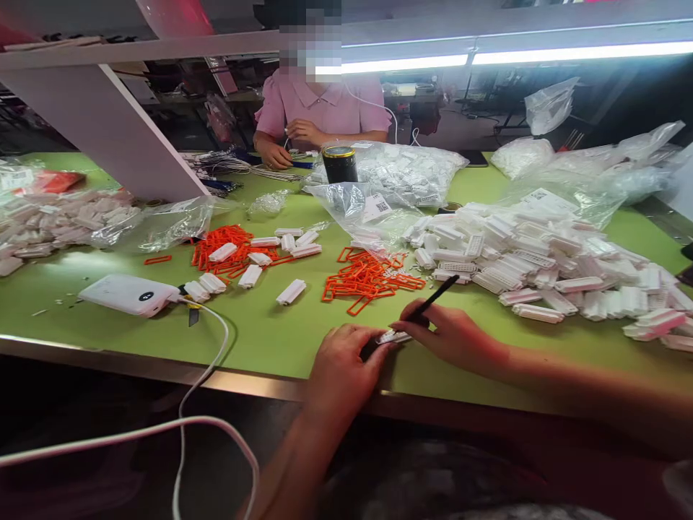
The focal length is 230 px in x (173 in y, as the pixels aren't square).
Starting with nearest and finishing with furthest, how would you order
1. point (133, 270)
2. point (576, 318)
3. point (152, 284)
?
point (576, 318) < point (152, 284) < point (133, 270)

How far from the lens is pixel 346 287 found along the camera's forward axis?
38.5 centimetres

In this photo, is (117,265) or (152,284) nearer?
(152,284)

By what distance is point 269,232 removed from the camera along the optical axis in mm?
545

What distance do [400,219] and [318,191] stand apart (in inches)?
7.91

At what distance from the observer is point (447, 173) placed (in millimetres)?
552

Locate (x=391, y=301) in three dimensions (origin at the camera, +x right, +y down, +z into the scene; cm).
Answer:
(6.9, 8.6, 36.0)

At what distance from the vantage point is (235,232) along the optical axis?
531 mm

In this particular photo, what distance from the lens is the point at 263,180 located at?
0.725 meters

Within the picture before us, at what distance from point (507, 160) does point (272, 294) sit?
0.754 meters

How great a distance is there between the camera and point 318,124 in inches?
34.10

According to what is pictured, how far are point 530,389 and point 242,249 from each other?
1.668ft

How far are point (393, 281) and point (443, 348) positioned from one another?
0.527ft

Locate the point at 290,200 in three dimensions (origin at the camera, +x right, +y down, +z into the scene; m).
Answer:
(-0.139, -0.199, 0.601)

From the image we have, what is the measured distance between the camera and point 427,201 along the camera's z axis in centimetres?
51.3

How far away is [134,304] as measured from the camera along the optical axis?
382mm

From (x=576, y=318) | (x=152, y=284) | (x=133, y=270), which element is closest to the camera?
(x=576, y=318)

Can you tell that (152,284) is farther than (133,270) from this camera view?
No

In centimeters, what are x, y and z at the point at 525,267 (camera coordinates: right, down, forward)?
(27.0, 1.4, 33.6)

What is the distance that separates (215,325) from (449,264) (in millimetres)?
390

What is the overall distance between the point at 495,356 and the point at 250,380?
0.291 meters

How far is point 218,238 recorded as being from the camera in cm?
50.6
